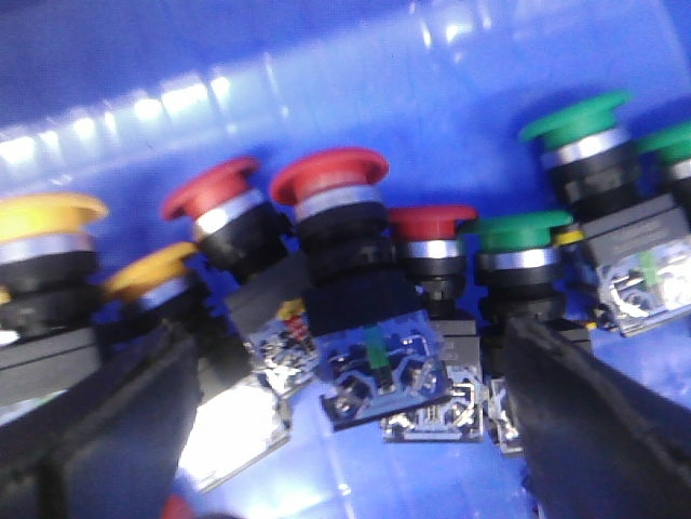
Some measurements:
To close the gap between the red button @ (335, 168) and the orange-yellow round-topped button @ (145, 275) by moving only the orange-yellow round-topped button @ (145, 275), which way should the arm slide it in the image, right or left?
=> Right.
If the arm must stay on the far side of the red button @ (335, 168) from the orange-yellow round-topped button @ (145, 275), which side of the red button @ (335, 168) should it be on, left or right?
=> Right.
